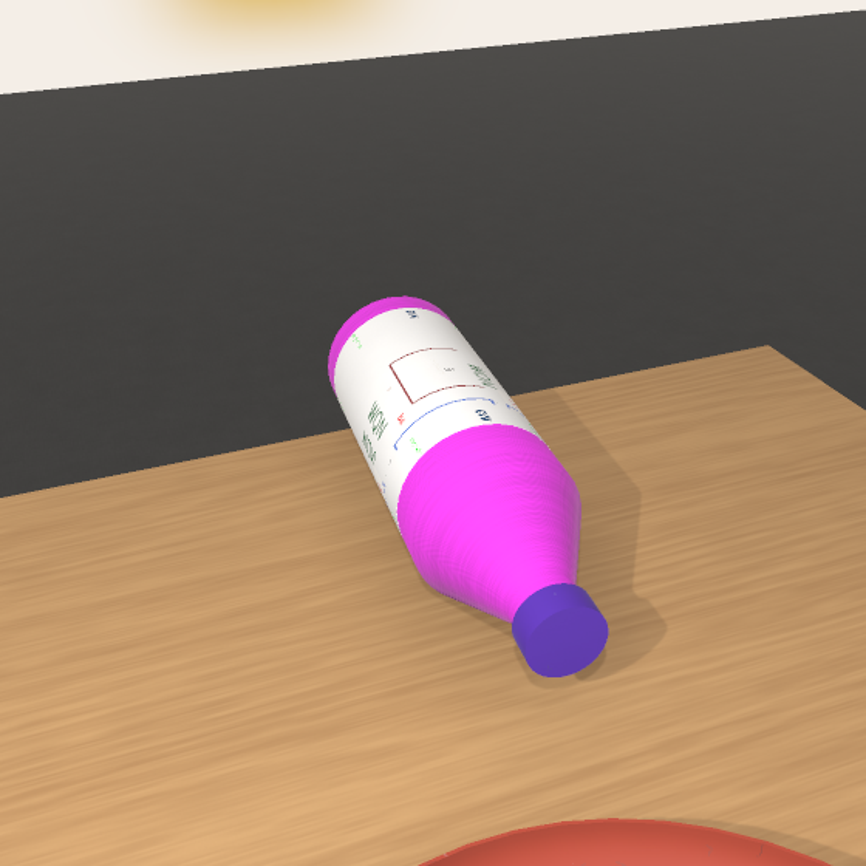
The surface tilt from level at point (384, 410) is 51 deg.
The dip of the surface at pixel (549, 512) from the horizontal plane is 39 deg.
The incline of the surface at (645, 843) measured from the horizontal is 66 deg.
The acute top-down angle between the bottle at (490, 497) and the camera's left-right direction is 73 deg.
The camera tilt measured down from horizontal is 31 deg.
